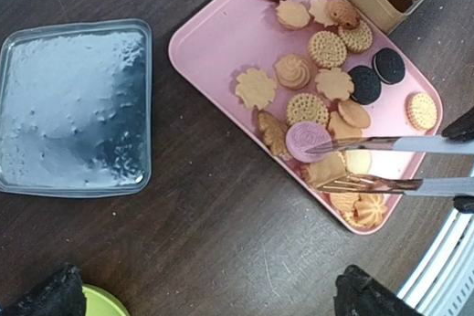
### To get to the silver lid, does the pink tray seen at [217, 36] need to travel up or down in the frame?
down

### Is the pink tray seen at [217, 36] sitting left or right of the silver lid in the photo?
right

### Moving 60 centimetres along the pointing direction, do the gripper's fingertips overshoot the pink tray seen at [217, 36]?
yes

